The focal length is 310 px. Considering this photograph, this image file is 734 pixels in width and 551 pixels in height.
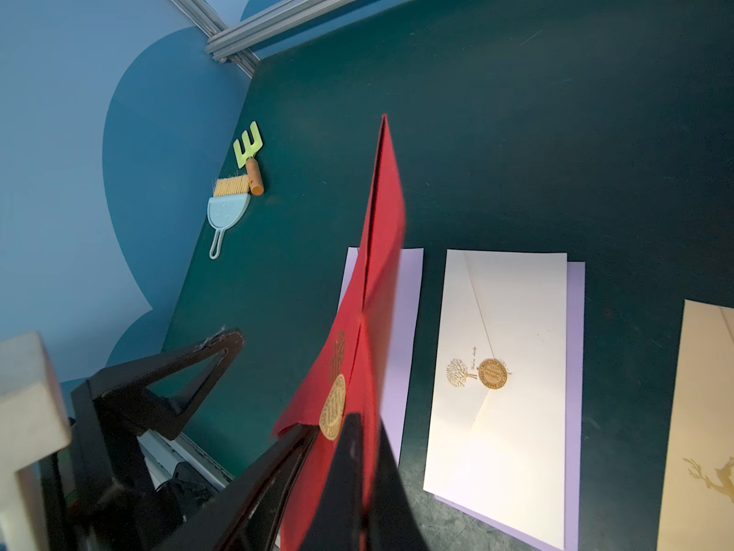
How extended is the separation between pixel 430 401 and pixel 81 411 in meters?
0.280

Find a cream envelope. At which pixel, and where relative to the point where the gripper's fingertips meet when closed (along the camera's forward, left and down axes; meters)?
(503, 362), offset (0.207, -0.133, 0.031)

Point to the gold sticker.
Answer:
(333,410)

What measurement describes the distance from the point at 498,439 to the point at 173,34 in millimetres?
791

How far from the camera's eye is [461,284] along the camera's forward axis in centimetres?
33.9

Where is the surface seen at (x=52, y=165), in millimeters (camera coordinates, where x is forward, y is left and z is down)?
(451, 493, -161)

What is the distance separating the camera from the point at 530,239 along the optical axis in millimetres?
319

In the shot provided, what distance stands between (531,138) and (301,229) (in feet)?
1.064

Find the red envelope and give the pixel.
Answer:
[383, 229]

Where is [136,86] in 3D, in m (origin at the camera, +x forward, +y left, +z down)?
(0.519, 0.416, -0.317)

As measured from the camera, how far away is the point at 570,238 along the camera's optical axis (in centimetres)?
30.2

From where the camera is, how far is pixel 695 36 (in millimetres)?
293

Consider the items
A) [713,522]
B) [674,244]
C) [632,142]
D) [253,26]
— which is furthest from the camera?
[253,26]

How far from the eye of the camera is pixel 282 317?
456mm

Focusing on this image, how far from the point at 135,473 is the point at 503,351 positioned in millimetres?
289

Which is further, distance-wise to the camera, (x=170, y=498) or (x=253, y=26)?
(x=253, y=26)

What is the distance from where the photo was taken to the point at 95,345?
0.537m

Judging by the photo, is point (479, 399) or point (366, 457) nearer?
point (366, 457)

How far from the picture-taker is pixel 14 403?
87 millimetres

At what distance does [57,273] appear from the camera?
0.479 meters
